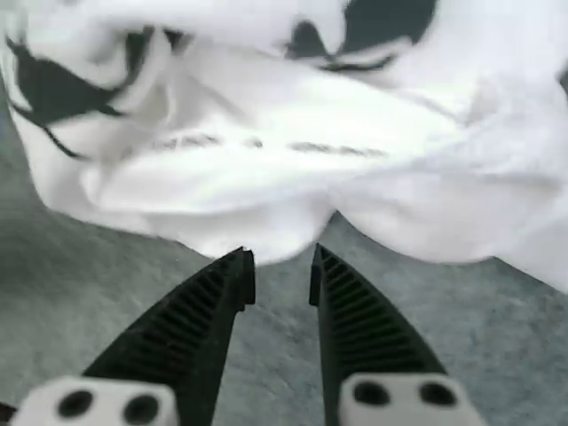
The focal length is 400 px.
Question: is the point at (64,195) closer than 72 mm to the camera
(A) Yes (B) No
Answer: B

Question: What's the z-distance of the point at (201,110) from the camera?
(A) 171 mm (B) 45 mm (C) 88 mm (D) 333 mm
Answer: A

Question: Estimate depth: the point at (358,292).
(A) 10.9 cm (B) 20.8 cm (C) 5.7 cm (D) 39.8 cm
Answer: A

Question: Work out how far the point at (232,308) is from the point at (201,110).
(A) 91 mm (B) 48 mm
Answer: A

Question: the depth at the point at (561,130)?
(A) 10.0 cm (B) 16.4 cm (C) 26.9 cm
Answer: B

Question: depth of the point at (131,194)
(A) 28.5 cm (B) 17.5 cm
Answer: B

